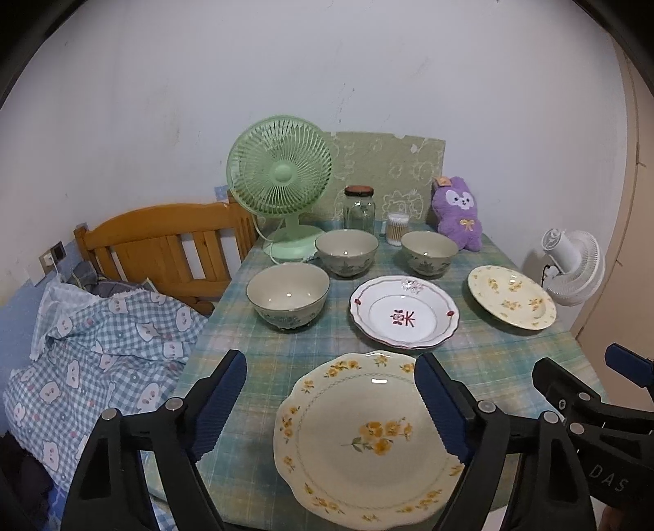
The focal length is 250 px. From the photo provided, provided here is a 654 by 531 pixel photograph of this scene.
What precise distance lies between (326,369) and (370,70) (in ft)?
2.29

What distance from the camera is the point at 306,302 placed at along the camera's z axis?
0.41 m

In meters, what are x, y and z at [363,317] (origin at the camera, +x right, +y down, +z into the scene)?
(0.053, 0.050, 0.384)

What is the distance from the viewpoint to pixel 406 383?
0.918 ft

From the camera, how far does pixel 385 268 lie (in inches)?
20.90

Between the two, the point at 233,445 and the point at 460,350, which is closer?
the point at 233,445

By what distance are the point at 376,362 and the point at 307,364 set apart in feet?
0.31

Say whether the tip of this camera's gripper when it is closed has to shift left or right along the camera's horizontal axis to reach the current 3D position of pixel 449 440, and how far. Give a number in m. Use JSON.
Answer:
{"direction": "right", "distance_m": 0.042}

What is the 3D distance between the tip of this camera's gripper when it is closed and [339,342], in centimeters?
24.0

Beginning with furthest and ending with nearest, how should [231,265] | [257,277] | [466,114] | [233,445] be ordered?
[231,265] → [466,114] → [257,277] → [233,445]

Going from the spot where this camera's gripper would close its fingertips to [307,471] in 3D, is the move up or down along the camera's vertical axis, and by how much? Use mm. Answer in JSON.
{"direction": "down", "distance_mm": 149}

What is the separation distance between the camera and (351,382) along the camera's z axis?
0.942ft

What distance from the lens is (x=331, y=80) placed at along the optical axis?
497 mm

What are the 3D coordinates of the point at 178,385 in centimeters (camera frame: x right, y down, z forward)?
(-21.6, 14.4, 29.0)

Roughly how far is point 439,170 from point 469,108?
0.741ft

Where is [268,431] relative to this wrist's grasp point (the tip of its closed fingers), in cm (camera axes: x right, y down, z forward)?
(-7.1, 13.5, 11.8)

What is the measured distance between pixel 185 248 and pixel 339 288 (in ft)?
2.04

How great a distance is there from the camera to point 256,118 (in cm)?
55.6

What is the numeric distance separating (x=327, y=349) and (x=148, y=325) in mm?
689

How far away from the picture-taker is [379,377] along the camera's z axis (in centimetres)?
29.0

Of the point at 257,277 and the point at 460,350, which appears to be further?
the point at 257,277

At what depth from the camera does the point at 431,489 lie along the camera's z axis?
167mm

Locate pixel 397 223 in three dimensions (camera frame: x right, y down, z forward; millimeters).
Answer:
(165, -151, 590)

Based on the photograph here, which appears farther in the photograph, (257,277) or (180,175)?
(180,175)

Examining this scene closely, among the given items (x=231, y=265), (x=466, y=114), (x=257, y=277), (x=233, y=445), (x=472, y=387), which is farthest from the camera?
(x=231, y=265)

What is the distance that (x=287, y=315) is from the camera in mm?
328

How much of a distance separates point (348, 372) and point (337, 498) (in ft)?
0.50
